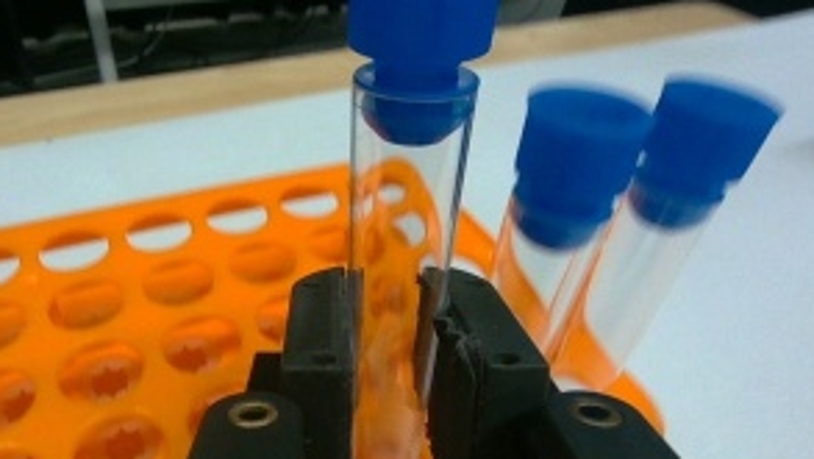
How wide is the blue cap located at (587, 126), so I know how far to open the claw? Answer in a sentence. Side to side, the width of the blue cap located at (587, 126) is about 0.6 inches.
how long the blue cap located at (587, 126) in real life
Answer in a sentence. The overall length of the blue cap located at (587, 126) works out to 0.9 inches.
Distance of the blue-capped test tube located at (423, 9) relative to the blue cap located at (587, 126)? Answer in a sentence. In the real scene, the blue cap located at (587, 126) and the blue-capped test tube located at (423, 9) are separated by 1.2 inches, point to point.
